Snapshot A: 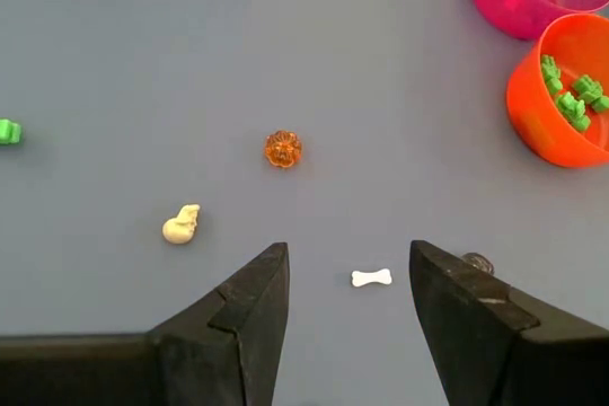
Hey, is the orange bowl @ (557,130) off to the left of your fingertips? No.
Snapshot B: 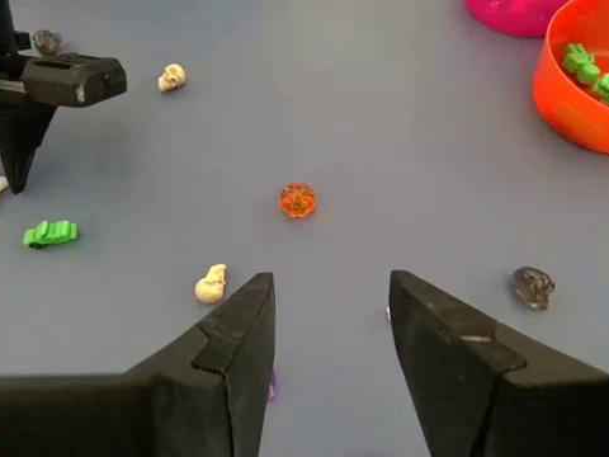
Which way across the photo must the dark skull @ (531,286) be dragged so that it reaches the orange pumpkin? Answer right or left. left
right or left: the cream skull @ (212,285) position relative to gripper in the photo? left
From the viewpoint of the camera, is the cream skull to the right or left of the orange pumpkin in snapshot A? left
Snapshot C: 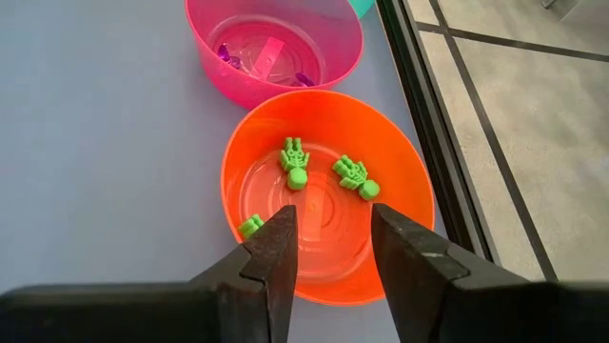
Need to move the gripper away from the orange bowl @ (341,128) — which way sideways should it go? left
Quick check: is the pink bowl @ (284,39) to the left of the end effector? Yes.
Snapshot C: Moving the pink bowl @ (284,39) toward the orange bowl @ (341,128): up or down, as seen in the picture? down
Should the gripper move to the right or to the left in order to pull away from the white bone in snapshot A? left
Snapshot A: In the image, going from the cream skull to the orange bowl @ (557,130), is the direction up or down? up
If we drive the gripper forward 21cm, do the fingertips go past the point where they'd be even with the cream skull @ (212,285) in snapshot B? Yes.
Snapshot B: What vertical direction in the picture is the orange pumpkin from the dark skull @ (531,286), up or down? up
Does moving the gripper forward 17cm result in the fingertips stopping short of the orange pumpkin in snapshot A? No.
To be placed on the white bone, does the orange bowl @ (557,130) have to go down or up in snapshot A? down
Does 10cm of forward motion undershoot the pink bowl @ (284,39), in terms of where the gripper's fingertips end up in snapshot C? Yes.
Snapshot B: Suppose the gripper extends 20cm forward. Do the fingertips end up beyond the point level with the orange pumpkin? Yes.
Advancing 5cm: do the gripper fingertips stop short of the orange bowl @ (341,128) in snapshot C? Yes.
